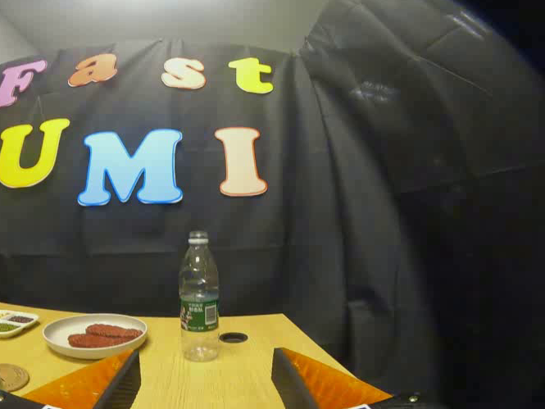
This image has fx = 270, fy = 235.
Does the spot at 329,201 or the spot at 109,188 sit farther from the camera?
Out of the spot at 329,201 and the spot at 109,188, the one further from the camera is the spot at 329,201.
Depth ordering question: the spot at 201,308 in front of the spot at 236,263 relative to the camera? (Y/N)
Y.
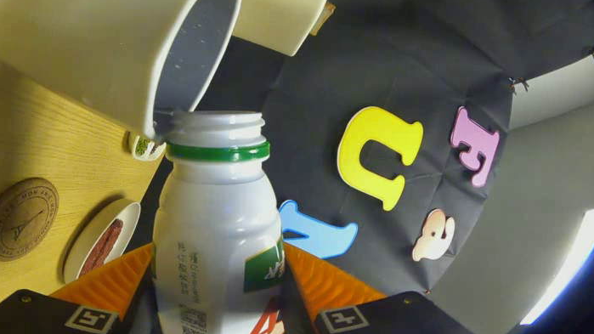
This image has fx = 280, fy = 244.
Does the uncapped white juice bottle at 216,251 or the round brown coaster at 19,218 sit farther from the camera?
Out of the uncapped white juice bottle at 216,251 and the round brown coaster at 19,218, the one further from the camera is the round brown coaster.
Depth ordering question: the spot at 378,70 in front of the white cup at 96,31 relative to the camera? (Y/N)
N.
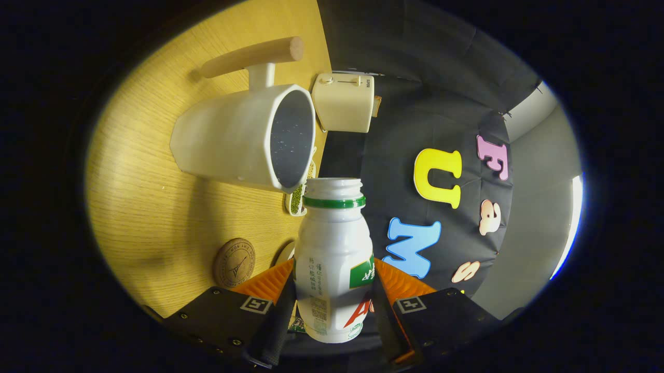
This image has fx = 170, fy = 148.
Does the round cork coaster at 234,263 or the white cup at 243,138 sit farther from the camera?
Out of the round cork coaster at 234,263 and the white cup at 243,138, the one further from the camera is the round cork coaster.
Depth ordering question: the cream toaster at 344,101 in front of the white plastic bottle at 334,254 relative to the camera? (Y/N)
N.
